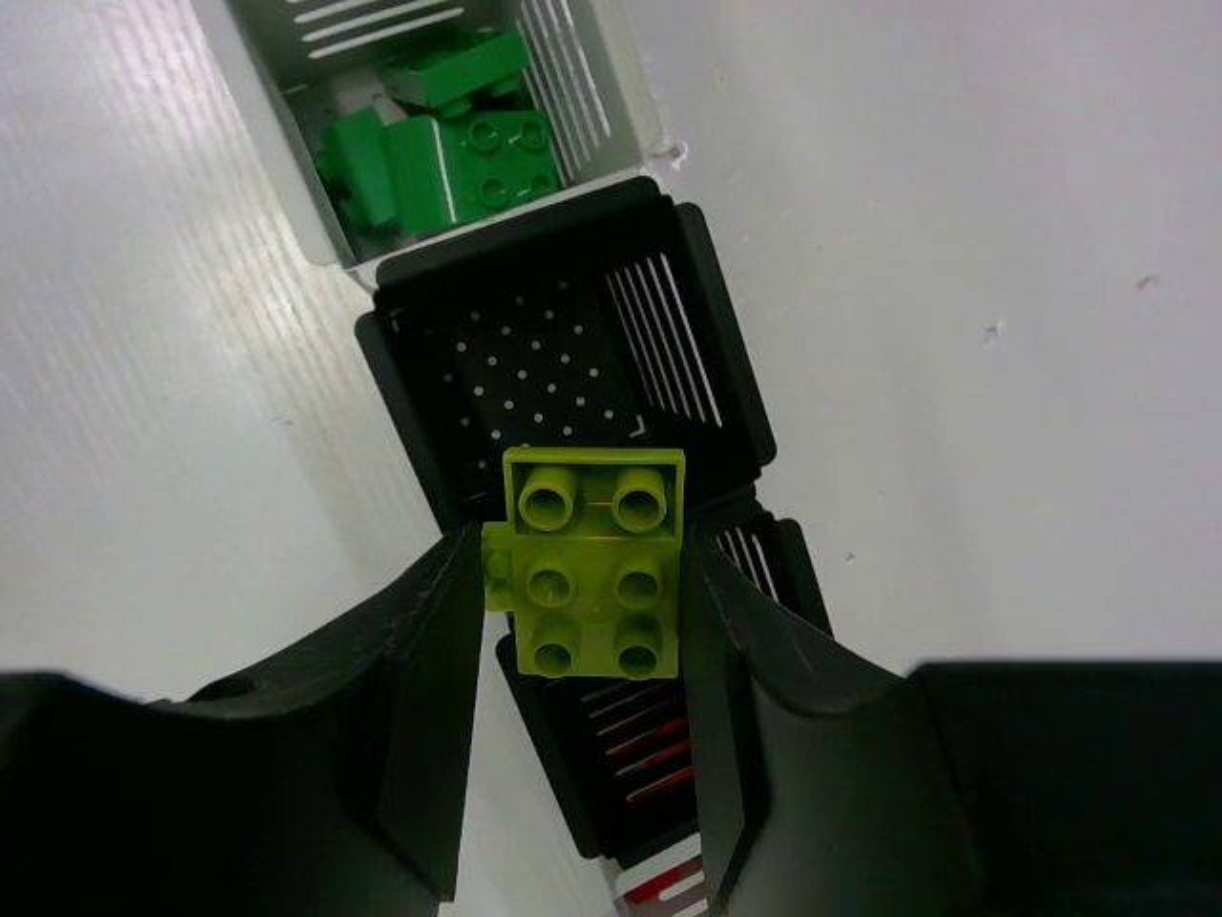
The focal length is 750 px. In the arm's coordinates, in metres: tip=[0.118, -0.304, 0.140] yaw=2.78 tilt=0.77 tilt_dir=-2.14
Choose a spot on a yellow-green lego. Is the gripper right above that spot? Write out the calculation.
Yellow-green lego: pixel (583, 554)
Where the gripper would land: (584, 552)
Offset right in the picture ≈ -0.002 m
Offset up in the picture ≈ 0.003 m
Picture right, in the arm's axes = (cos(yaw), sin(yaw)) = (cos(2.78), sin(2.78)) = (-0.935, 0.354)
Picture up, in the arm's axes = (-sin(yaw), cos(yaw)) = (-0.354, -0.935)
Move = offset right × picture right + offset up × picture up = -0.002 × (-0.935, 0.354) + 0.003 × (-0.354, -0.935) = (0.001, -0.004) m
New position = tip + move = (0.118, -0.304) + (0.001, -0.004) = (0.119, -0.308) m
Distance to move = √(0.001² + (-0.004)²) = 0.004 m
Lined up (within 0.02 m)? 0.004 < 0.02, so yes
